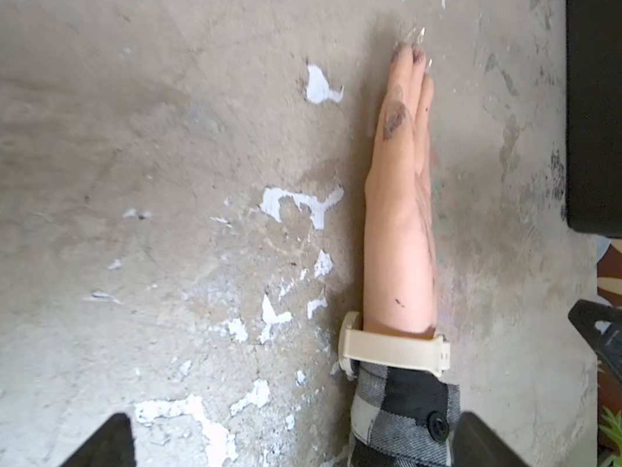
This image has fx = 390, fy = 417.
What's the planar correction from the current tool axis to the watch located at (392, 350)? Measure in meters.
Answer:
0.050m to the right, 0.063m down
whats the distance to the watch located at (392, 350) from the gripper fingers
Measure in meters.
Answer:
approx. 0.121m
